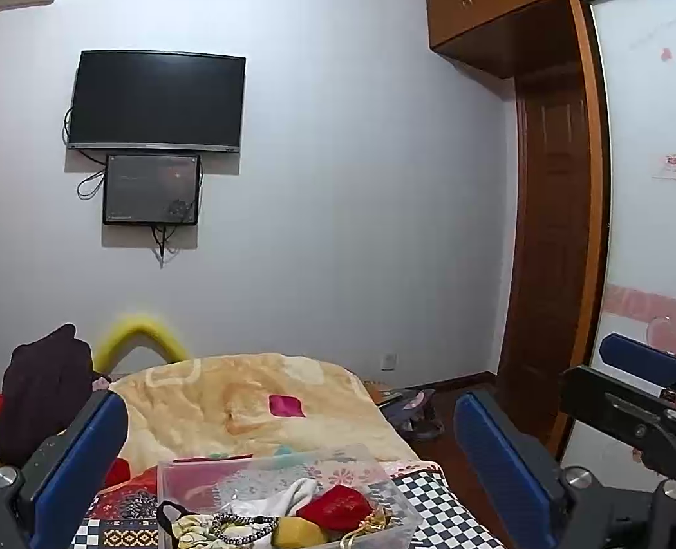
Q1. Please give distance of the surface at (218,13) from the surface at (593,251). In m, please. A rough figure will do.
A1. around 1.86 meters

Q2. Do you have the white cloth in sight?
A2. yes

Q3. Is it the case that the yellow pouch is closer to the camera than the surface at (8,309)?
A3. yes

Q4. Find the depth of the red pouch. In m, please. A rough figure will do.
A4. around 0.36 meters

